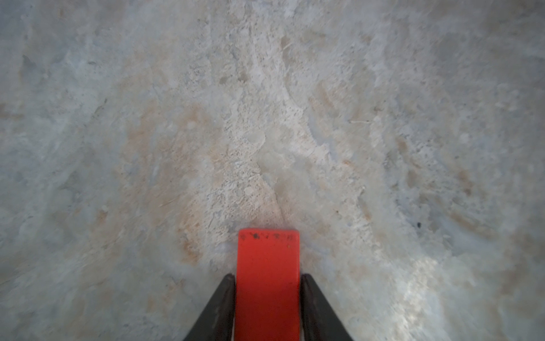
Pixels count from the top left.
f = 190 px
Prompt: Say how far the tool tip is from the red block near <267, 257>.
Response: Looks like 0.6 in.

